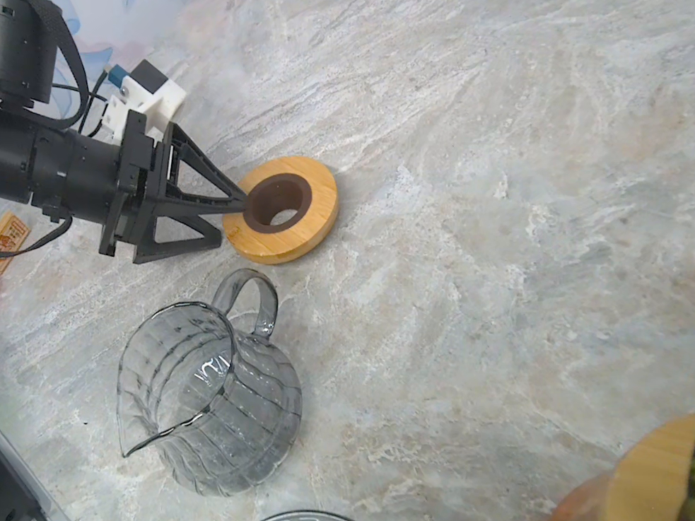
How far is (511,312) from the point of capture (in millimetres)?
343

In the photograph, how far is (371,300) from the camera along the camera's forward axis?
368 mm

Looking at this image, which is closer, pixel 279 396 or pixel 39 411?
pixel 279 396

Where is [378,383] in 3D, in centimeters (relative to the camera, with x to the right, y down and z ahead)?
(1.9, 8.1, 33.0)

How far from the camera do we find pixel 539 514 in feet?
0.896

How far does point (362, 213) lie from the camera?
0.416m

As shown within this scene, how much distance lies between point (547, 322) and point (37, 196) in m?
0.356

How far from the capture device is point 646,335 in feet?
1.054

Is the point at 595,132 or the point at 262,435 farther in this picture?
the point at 595,132

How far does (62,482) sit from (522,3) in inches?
22.53

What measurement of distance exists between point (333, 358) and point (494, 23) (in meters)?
0.349

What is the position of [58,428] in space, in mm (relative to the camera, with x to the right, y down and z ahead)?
(-243, 132, 351)

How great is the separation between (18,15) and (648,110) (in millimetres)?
441

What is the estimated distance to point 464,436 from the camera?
0.992ft

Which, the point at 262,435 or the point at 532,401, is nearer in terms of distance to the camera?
the point at 262,435

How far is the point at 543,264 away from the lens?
35.9 centimetres

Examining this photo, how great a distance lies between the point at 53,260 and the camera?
46.2cm
